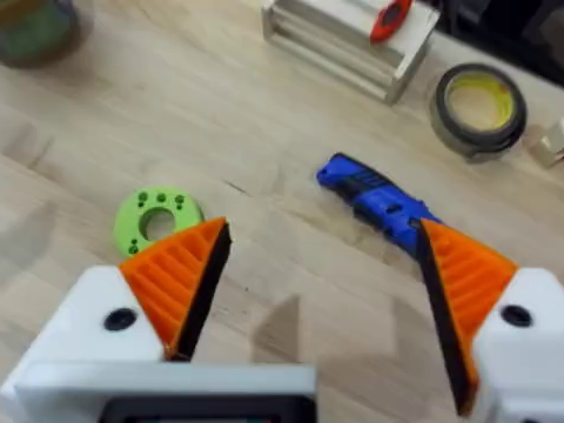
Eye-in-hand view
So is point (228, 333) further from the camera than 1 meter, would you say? No.
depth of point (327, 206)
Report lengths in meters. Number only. 0.482
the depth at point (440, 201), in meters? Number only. 0.482
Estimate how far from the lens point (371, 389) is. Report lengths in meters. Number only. 0.423
